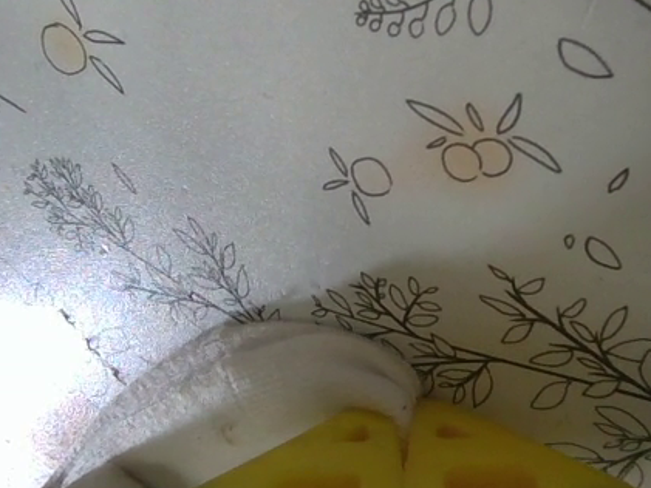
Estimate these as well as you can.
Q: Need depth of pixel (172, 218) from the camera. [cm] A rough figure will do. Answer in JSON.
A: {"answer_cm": 10}
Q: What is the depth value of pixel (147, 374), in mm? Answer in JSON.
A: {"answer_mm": 116}
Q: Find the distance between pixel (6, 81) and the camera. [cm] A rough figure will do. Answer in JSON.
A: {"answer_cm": 10}
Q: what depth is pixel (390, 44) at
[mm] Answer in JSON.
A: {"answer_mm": 70}
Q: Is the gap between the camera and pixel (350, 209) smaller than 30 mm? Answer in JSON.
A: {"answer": false}
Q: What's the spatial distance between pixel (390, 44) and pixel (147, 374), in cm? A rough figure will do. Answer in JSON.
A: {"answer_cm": 8}
